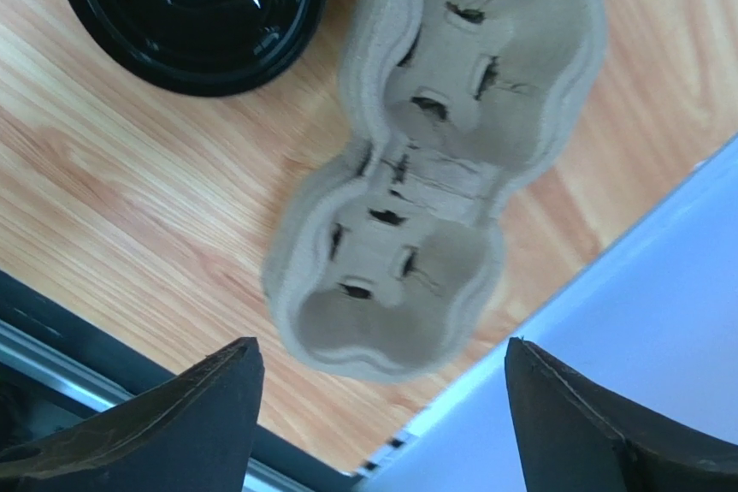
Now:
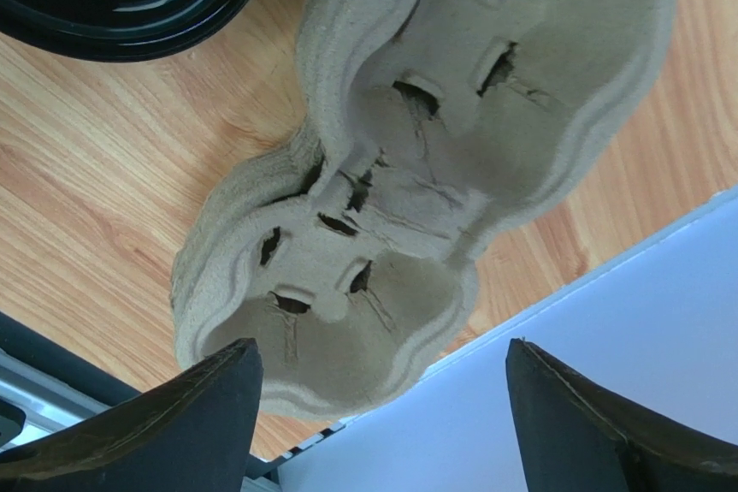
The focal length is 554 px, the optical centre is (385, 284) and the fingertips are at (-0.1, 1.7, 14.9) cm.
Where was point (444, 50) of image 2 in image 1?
[444, 69]
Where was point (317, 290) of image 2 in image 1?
[375, 278]
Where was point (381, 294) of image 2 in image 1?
[428, 269]
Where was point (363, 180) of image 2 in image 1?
[401, 164]
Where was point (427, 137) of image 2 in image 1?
[443, 131]
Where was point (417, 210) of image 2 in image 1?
[445, 175]
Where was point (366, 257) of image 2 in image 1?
[411, 244]
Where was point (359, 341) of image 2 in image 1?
[415, 316]
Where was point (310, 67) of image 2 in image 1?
[352, 86]
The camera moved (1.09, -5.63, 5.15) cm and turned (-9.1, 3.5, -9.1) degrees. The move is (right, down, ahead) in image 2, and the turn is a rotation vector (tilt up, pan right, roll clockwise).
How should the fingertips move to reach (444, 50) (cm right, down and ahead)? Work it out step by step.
Match in image 1: (444, 69)
Lens distortion: small
Without the rotation = (444, 69) rotated by (9.1, -3.5, 9.1) degrees = (456, -27)
Parallax in y = -27 - 50 = -77 px
Pixels from centre = -27 - 284 = -311 px
Depth = (focal length · move down - pixels from centre · move ahead) / parallax = (554 · (-5.63) - (-311) · 5.15) / (-77) = (-3119.02 - (-1601.65)) / (-77) = -1517.37 / (-77) = 19.7 cm
Right of the camera = (x - centre x) · depth / focal length = (444 - 385) · 19.7 / 554 = 2.1 cm
Down from the camera = (y - centre y) · depth / focal length = (50 - 284) · 19.7 / 554 = -8.3 cm
From the fingertips = (right, down, depth) - fingertips = (2.1, -8.3, 19.7) - (-0.1, 1.7, 14.9) = (2.2, -10.0, 4.8) cm
Would closing now pinch that exact spot? no
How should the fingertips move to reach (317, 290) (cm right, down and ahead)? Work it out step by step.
Match in image 1: (375, 278)
Lens distortion: small
Without the rotation = (375, 278) rotated by (9.1, -3.5, 9.1) degrees = (349, 185)
Parallax in y = 185 - 290 = -105 px
Pixels from centre = 185 - 284 = -99 px
Depth = (focal length · move down - pixels from centre · move ahead) / parallax = (554 · (-5.63) - (-99) · 5.15) / (-105) = (-3119.02 - (-509.85)) / (-105) = -2609.17 / (-105) = 24.8 cm
Right of the camera = (x - centre x) · depth / focal length = (317 - 385) · 24.8 / 554 = -3.0 cm
Down from the camera = (y - centre y) · depth / focal length = (290 - 284) · 24.8 / 554 = 0.3 cm
From the fingertips = (right, down, depth) - fingertips = (-3.0, 0.3, 24.8) - (-0.1, 1.7, 14.9) = (-2.9, -1.4, 9.9) cm
Would closing now pinch that exact spot? no
